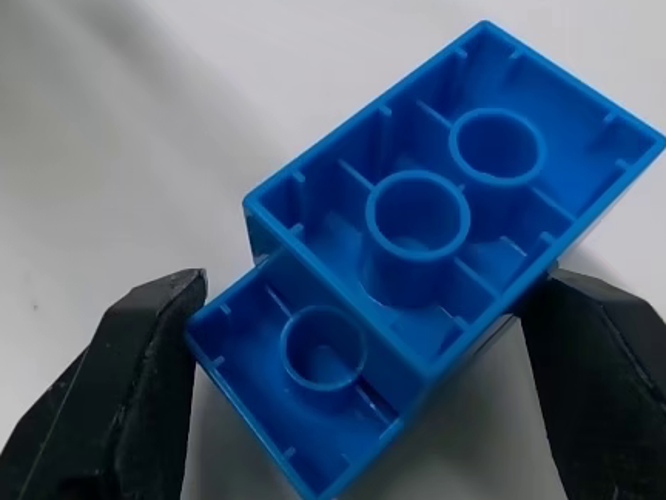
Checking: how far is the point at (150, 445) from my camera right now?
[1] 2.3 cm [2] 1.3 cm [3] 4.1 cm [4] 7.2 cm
4
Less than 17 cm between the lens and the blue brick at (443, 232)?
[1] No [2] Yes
2
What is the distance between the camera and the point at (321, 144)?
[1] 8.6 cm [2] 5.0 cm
1
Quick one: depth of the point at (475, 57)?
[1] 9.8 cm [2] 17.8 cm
1
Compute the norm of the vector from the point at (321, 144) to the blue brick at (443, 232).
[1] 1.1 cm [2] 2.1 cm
2
